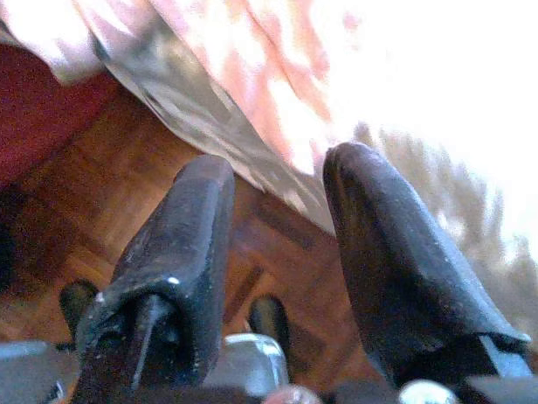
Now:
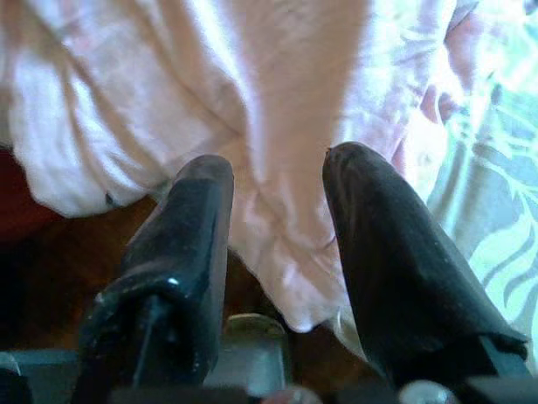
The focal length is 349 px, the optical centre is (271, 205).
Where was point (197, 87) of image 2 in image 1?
out of view
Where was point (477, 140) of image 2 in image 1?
out of view
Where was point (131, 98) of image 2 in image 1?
out of view
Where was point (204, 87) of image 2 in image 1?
out of view
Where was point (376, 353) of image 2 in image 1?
on the gripper
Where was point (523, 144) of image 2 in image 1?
out of view
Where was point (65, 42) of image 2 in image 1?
out of view
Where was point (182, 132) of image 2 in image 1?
out of view
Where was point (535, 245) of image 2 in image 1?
out of view
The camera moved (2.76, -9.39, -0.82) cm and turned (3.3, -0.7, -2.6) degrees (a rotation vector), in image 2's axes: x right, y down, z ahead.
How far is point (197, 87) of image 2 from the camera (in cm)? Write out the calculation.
Match in image 1: out of view, so can't triangulate
Depth by eye ≈ 21.5 cm
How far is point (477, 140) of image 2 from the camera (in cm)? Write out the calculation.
Match in image 1: out of view, so can't triangulate
Depth by eye ≈ 24.9 cm
